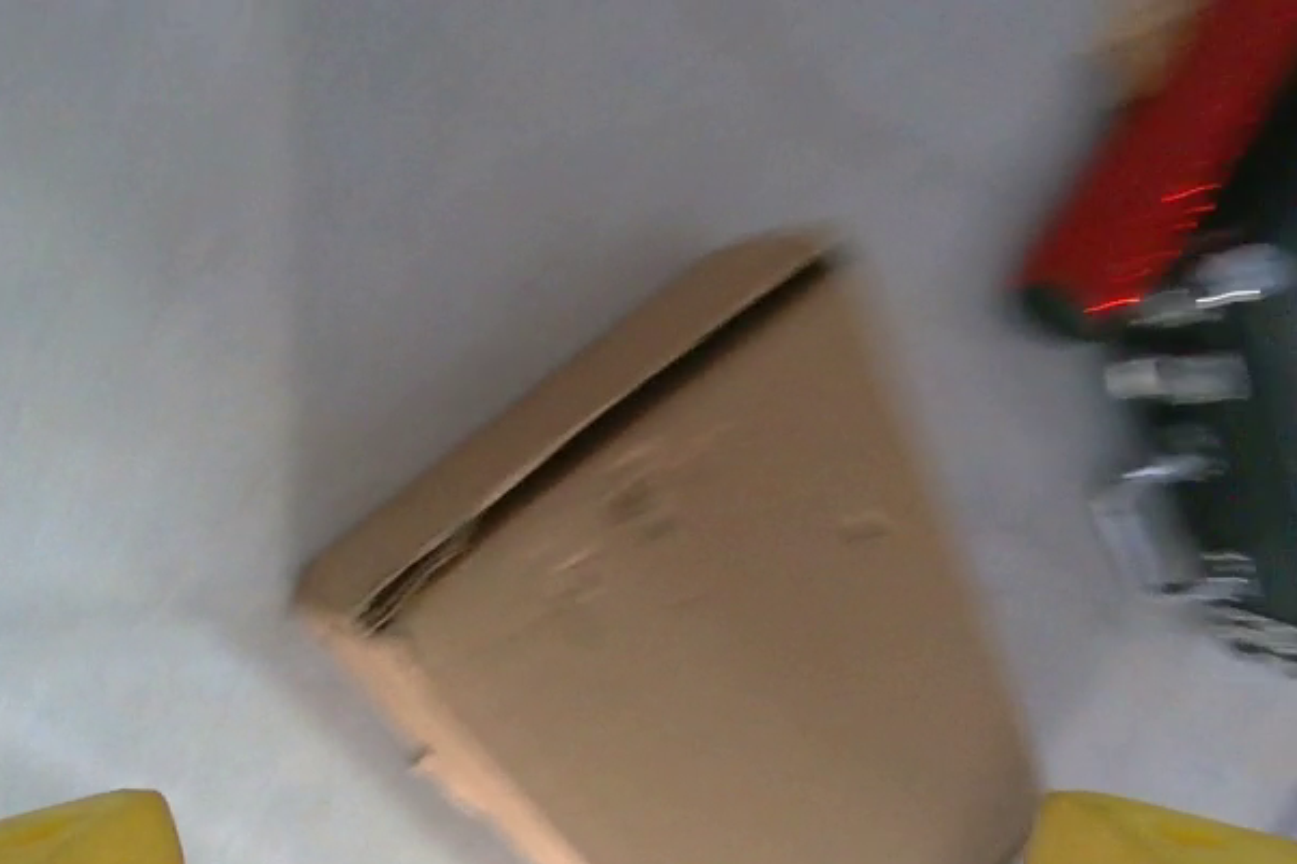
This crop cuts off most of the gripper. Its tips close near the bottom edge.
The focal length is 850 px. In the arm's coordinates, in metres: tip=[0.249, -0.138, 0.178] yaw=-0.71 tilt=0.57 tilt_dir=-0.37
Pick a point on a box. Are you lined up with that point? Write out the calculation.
Box: pixel (718, 690)
Spot straight below the gripper: (286, 511)
Error right in the image ≈ 0.104 m
Error up in the image ≈ -0.056 m
Image right, in the arm's axes = (cos(yaw), sin(yaw)) = (cos(-0.71), sin(-0.71)) = (0.758, -0.652)
Image up, in the arm's axes = (-sin(yaw), cos(yaw)) = (0.652, 0.758)
Move = error right * image right + error up * image up = 0.104 * (0.758, -0.652) + (-0.056) * (0.652, 0.758) = (0.042, -0.110) m
Goal = tip + move = (0.249, -0.138) + (0.042, -0.110) = (0.291, -0.248) m
Length of the move = sqrt(0.042^2 + (-0.110)^2) = 0.118 m
Lined up (within 0.02 m)? 0.118 >= 0.02, so no
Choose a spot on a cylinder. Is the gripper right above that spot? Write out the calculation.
Cylinder: pixel (1160, 186)
Spot straight below the gripper: (286, 511)
Error right in the image ≈ 0.316 m
Error up in the image ≈ 0.094 m
Image right, in the arm's axes = (cos(yaw), sin(yaw)) = (cos(-0.71), sin(-0.71)) = (0.758, -0.652)
Image up, in the arm's axes = (-sin(yaw), cos(yaw)) = (0.652, 0.758)
Move = error right * image right + error up * image up = 0.316 * (0.758, -0.652) + 0.094 * (0.652, 0.758) = (0.301, -0.135) m
Goal = tip + move = (0.249, -0.138) + (0.301, -0.135) = (0.550, -0.273) m
Length of the move = sqrt(0.301^2 + (-0.135)^2) = 0.330 m
Lined up (within 0.02 m)? 0.330 >= 0.02, so no
